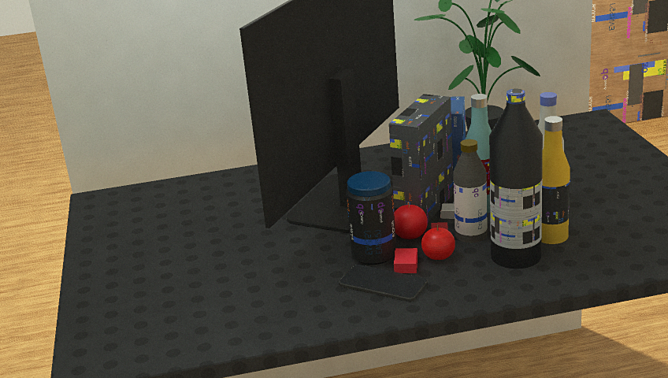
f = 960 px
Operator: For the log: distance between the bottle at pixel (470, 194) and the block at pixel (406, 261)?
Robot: 0.17 m.
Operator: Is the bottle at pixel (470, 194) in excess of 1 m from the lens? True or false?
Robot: True.
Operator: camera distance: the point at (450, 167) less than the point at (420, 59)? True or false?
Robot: True.
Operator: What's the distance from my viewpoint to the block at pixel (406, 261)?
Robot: 1.68 m.
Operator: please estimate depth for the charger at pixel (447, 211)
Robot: 1.85 m.
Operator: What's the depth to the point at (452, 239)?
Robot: 1.70 m.
